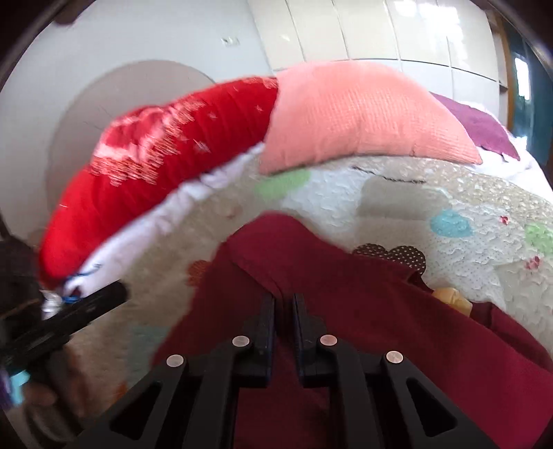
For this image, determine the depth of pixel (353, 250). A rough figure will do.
21 centimetres
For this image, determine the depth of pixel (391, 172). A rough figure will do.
27 centimetres
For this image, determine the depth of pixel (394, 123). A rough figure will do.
26 centimetres
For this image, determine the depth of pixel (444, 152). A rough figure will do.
25 centimetres
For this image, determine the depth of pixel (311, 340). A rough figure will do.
7 centimetres
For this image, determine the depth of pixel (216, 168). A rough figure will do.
49 centimetres
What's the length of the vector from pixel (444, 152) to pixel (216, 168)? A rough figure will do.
49 centimetres
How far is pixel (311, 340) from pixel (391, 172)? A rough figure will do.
29 centimetres
